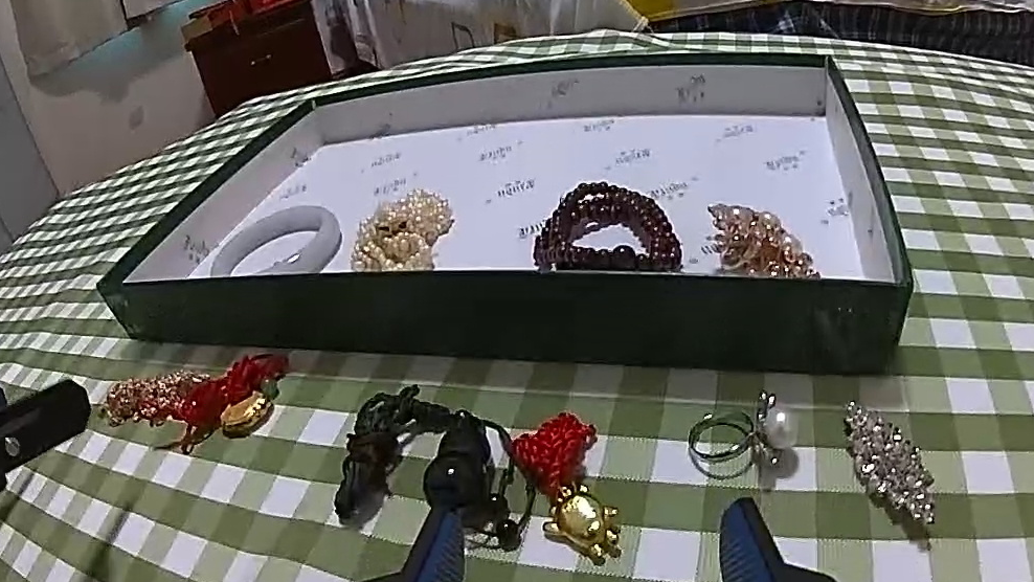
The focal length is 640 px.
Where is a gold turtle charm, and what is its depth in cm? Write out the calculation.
Location: (582, 522)
Opposite edges: (552, 502), (619, 540)
Size in the image = sqrt((619 - 552)^2 + (540 - 502)^2) = 77 px
Actual size: about 1.9 cm
Depth = focal length * actual size / size in the image = 640 * 1.9 / 77 = 15.8 cm
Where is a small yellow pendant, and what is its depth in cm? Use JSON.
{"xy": [250, 413], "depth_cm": 20.2}
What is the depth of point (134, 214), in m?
0.405
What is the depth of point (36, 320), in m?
0.308
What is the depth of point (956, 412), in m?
0.167
